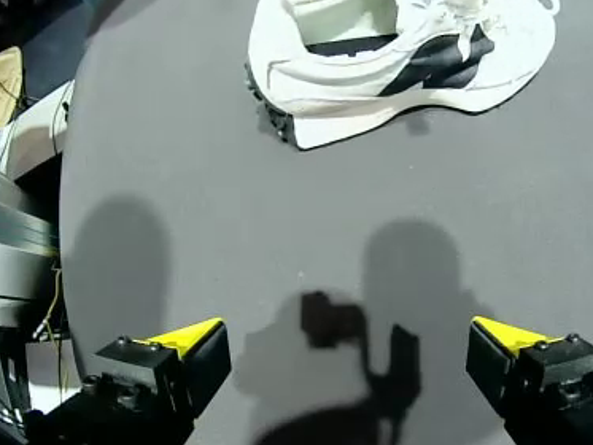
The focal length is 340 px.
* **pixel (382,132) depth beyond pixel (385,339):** 35 mm
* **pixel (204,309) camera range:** 260 mm
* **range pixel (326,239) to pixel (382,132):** 100 mm
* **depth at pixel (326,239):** 255 mm
